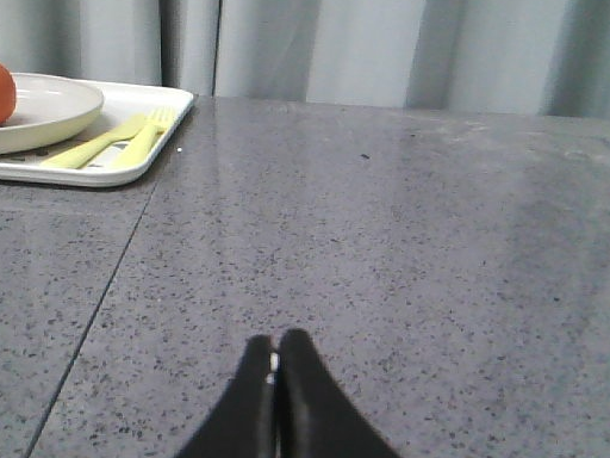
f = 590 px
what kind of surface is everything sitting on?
it's all on a grey speckled countertop that looks like stone.
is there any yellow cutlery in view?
yes, there is
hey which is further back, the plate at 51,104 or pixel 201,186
The plate at 51,104.
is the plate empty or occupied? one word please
occupied
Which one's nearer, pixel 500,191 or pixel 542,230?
Pixel 542,230.
